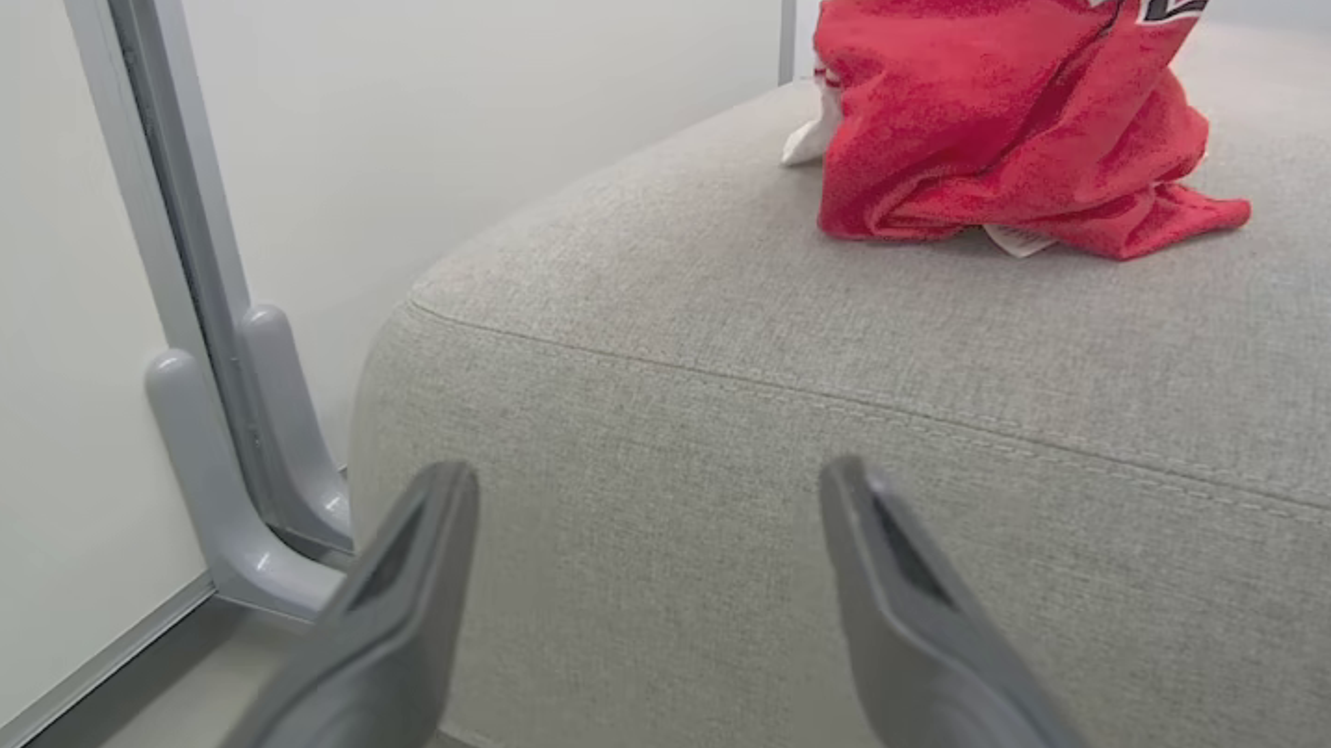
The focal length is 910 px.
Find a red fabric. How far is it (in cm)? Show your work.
Location: (1023, 125)
Endpoints: (829, 73), (1175, 51)
Apparent span = √((1175 - 829)² + (73 - 51)²) = 347 px
Actual span ≈ 12.1 cm
Distance = focal length × actual span / apparent span = 910 × 12.1 / 347 = 31.7 cm
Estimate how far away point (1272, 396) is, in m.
0.271
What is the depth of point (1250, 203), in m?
0.368
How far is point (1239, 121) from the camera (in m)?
0.484
